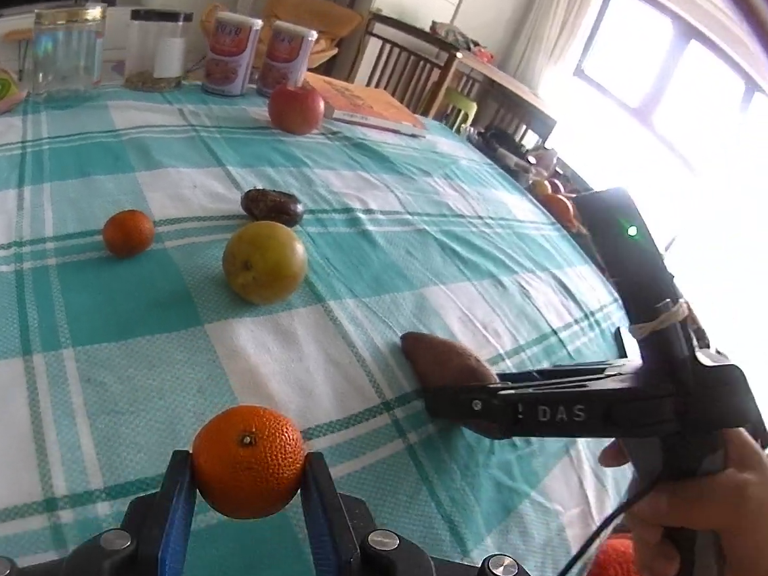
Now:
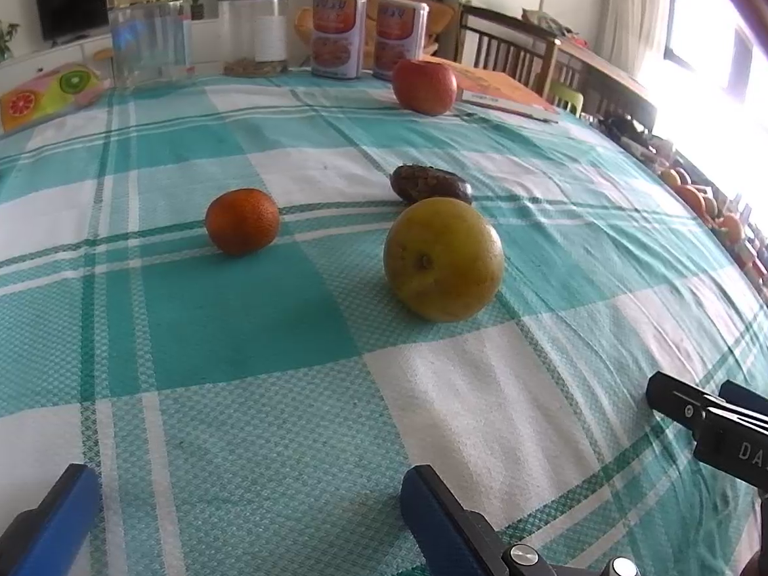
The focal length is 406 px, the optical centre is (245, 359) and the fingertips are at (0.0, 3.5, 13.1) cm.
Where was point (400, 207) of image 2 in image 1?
[244, 222]
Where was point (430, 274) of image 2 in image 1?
[250, 273]
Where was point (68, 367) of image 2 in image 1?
[11, 334]
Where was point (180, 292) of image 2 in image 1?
[85, 284]
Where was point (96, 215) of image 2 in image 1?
[20, 221]
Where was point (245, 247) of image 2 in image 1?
[129, 253]
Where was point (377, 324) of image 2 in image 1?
[216, 305]
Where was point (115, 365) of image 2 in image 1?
[44, 332]
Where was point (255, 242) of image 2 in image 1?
[136, 249]
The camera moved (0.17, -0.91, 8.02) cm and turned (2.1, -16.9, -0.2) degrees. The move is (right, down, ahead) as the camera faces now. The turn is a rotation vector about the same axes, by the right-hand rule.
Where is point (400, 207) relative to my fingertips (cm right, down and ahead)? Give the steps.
In image 1: (244, 222)
Lens distortion: too large to triangulate
Depth by eye ≈ 20.4 cm
Right of the camera ≈ 8.6 cm
Down from the camera ≈ -8.5 cm
Offset = (right, down, depth) - fingertips = (8.6, -8.5, 20.4) - (0.0, 3.5, 13.1) = (8.6, -12.0, 7.3) cm
Between the fingers? no
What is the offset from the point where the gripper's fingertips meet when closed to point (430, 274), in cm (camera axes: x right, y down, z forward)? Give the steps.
In image 1: (250, 273)
Lens distortion: too large to triangulate
Depth by eye ≈ 13.1 cm
Right of the camera ≈ 6.6 cm
Down from the camera ≈ -3.0 cm
Offset = (right, down, depth) - fingertips = (6.6, -3.0, 13.1) - (0.0, 3.5, 13.1) = (6.6, -6.5, 0.0) cm
Between the fingers? no
